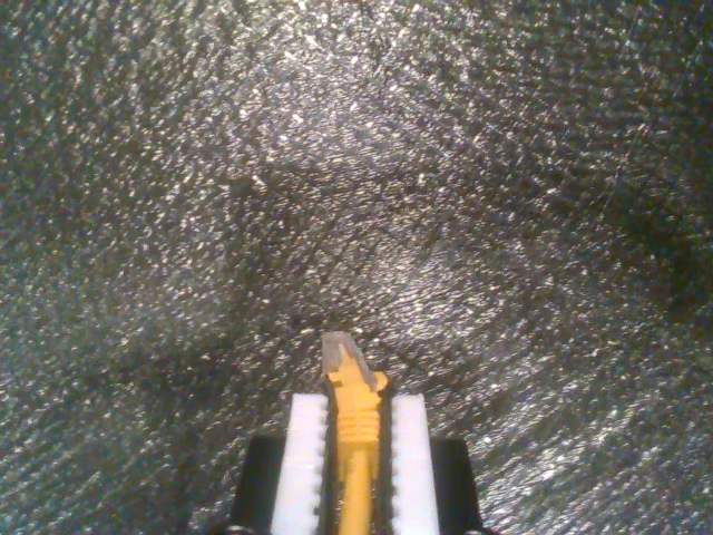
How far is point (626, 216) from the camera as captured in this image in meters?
0.255

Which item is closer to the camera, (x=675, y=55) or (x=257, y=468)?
(x=257, y=468)

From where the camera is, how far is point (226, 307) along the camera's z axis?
0.821 ft

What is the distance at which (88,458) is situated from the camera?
24.7 centimetres

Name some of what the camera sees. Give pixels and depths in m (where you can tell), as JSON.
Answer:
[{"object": "black mat", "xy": [335, 166], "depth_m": 0.254}, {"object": "yellow-orange cable", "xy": [353, 446]}]

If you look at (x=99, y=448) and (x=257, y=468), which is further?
(x=99, y=448)

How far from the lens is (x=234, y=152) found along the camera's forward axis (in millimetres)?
253

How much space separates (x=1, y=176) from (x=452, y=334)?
0.176m

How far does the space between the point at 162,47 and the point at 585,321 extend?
0.187 m

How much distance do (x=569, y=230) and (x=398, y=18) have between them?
10.2 cm

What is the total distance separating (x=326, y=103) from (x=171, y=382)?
118 mm

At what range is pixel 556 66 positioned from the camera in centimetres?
25.7

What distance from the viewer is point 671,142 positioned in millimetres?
257

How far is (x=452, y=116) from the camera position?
25.6cm

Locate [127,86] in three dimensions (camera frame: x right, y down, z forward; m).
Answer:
(-0.088, -0.066, 0.253)

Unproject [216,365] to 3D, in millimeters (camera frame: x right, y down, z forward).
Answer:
(-54, 37, 249)

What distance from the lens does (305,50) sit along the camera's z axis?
255mm

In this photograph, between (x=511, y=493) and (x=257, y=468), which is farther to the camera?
(x=511, y=493)
